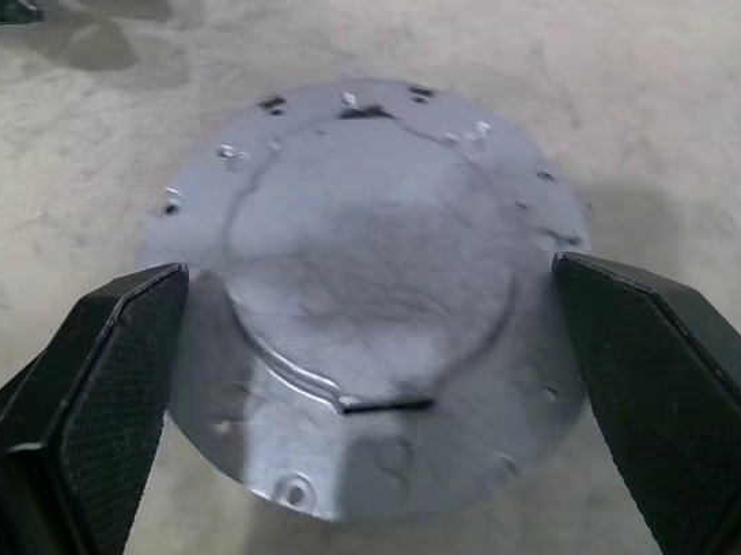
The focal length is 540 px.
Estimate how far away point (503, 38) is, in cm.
18.6
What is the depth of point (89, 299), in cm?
7.7
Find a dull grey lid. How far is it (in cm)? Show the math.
Pixel: (371, 256)
Endpoints: (188, 301), (558, 301)
Size in pixels = 558 - 188 = 370 px
Actual size: about 6.9 cm
Distance from the camera = focal length * actual size / size in pixels = 540 * 6.9 / 370 = 10.1 cm
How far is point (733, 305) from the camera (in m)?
0.13
